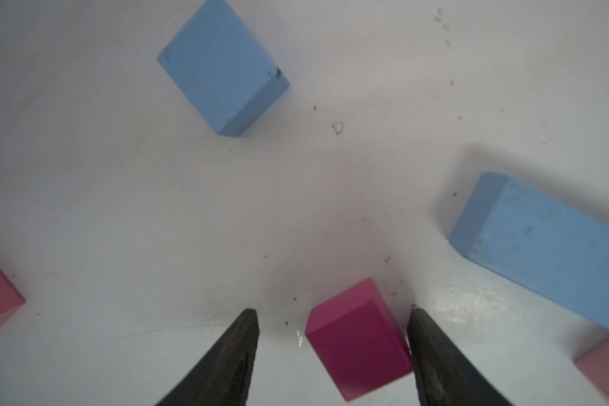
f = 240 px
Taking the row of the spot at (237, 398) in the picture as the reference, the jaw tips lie above it.
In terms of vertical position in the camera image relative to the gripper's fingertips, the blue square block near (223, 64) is further up.
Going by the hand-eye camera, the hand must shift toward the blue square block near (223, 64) up.
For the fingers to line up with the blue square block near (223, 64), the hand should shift 3.5 centimetres to the left.
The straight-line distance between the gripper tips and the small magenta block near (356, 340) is 1.4 centimetres.
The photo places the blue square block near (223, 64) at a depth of 7.5 centimetres.
